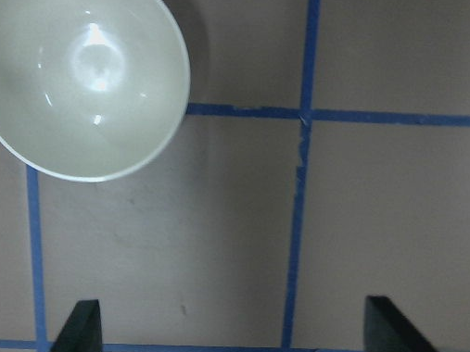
**Question:** Tell me how far into the scene the bowl near (79, 63) sits, measured from the camera. Use cm. Leave out the unit.
**Answer:** 36.2

**Question:** To line the hand up with the bowl near (79, 63), how far left or right, and how far up or down? Use cm. Leave out the unit. Count right and up as positive.
**Answer:** -11.3, 10.9

